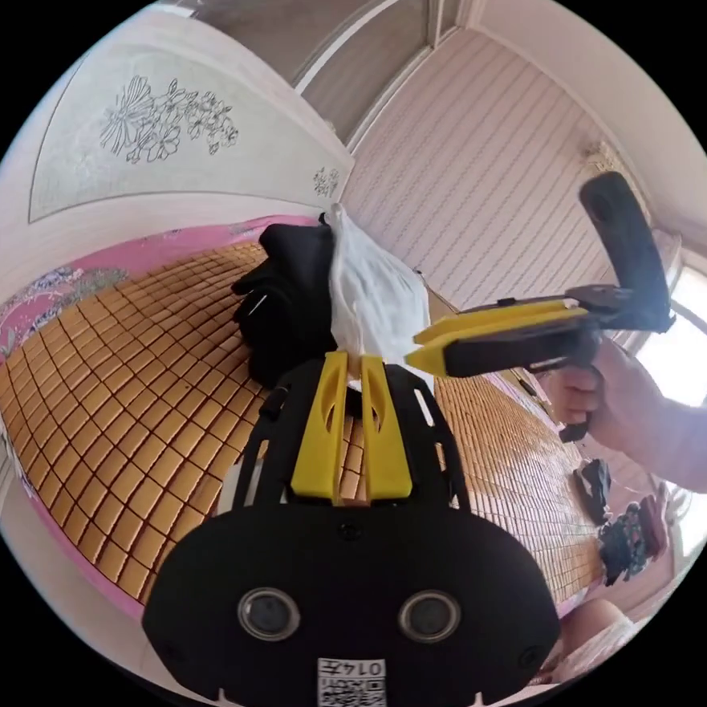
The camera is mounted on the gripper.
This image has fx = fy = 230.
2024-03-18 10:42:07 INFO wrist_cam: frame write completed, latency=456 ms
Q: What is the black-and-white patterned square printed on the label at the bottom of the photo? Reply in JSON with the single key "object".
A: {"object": "QR code"}
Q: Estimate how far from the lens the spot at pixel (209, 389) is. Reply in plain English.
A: Around 8.1 in.
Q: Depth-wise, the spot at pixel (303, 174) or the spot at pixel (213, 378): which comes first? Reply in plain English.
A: Going with the spot at pixel (213, 378).
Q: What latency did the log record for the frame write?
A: The log recorded a latency of 456 ms.
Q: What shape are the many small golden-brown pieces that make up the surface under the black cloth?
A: They are small four-sided blocks, roughly square or rectangular.
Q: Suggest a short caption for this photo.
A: Handling clothes with two grippers
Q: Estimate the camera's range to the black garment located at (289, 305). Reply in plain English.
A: The depth is 6.5 in.
